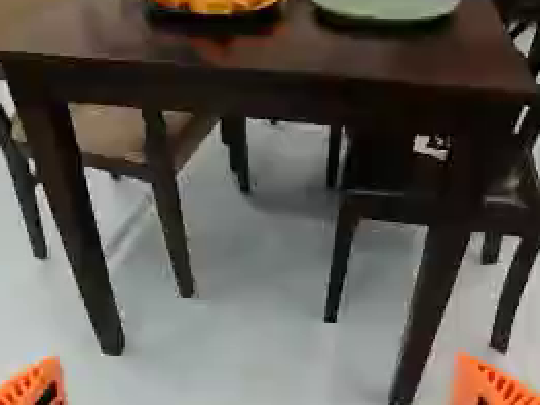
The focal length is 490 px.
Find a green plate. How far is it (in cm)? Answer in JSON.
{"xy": [384, 5], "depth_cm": 85.4}
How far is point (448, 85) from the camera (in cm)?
59.1
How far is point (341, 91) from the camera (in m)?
0.63
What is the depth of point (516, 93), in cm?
57.9
